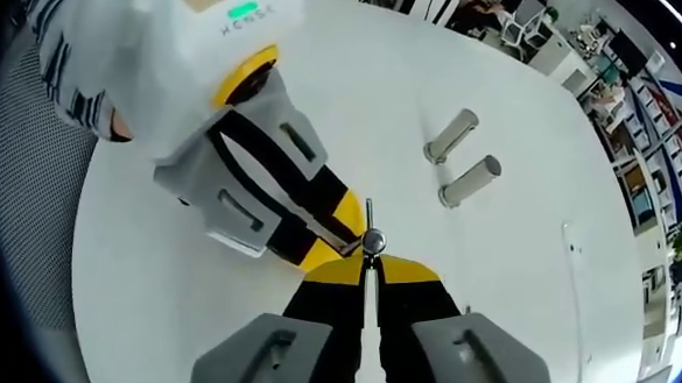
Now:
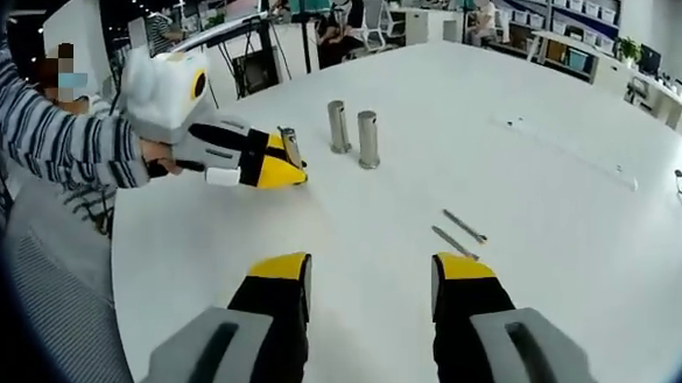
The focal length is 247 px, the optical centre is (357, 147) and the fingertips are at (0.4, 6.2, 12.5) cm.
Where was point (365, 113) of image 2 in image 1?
[492, 160]
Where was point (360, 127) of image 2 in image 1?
[476, 166]
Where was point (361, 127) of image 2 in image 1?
[478, 168]
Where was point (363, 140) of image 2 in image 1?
[466, 178]
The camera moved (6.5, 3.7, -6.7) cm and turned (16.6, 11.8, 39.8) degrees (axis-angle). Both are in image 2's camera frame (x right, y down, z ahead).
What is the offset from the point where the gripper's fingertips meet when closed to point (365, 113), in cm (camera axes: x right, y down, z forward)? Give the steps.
Same point in image 1: (492, 160)
Lens distortion: too large to triangulate
Depth ≈ 26.5 cm
Right of the camera = (x - centre x) · depth / focal length = (365 - 357) · 26.5 / 247 = 0.9 cm
Down from the camera = (y - centre y) · depth / focal length = (113 - 147) · 26.5 / 247 = -3.6 cm
Offset = (right, down, depth) - fingertips = (0.9, -3.6, 26.5) - (0.4, 6.2, 12.5) = (0.5, -9.8, 14.0) cm
If I closed now, would that point be between the fingertips? no
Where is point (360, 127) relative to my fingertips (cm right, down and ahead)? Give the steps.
Same point in image 1: (476, 166)
Lens distortion: too large to triangulate
Depth ≈ 26.7 cm
Right of the camera = (x - centre x) · depth / focal length = (360 - 357) · 26.7 / 247 = 0.3 cm
Down from the camera = (y - centre y) · depth / focal length = (127 - 147) · 26.7 / 247 = -2.2 cm
Offset = (right, down, depth) - fingertips = (0.3, -2.2, 26.7) - (0.4, 6.2, 12.5) = (-0.1, -8.4, 14.2) cm
If I closed now, would that point be between the fingertips? no
